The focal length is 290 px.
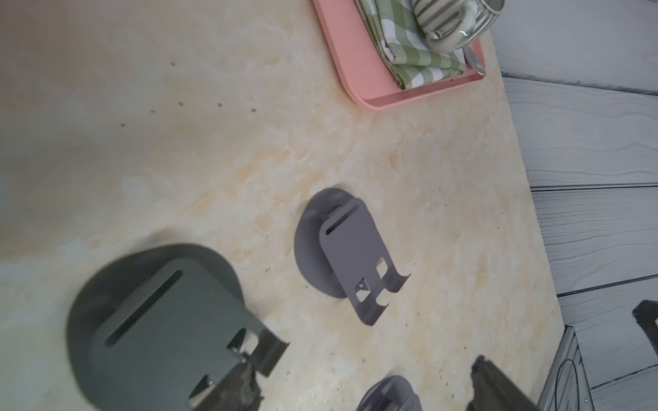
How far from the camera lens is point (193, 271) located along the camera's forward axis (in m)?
0.169

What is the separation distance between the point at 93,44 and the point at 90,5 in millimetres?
20

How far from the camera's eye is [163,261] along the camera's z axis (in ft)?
0.579

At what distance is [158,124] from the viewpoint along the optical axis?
183 millimetres

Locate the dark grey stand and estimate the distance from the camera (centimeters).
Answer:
(153, 327), 16.1 centimeters

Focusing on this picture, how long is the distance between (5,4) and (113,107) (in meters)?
0.054

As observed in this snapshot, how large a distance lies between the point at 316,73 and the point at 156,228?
16.6cm

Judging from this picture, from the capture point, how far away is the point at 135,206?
17.2 centimetres

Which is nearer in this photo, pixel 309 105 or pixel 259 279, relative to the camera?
pixel 259 279

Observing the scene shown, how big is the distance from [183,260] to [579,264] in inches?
26.71

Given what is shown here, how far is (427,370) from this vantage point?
11.67 inches

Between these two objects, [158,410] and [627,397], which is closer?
[158,410]

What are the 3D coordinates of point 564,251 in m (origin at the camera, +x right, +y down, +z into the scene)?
(0.469, 0.085, 0.541)

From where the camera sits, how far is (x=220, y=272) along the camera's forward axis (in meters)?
0.192

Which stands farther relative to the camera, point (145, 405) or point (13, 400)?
point (145, 405)

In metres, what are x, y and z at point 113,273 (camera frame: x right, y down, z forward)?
(-0.110, 0.033, 0.163)

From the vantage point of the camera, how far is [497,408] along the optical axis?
0.070 m

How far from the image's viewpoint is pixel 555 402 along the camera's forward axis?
0.464 m
